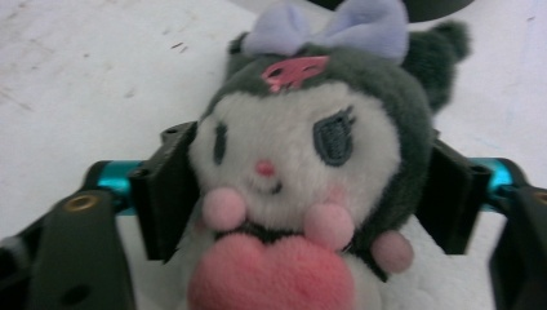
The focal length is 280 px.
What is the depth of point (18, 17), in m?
0.136
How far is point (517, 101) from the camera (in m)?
0.131
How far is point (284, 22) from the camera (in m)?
0.083
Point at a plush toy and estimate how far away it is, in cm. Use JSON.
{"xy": [312, 145], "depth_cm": 5.2}
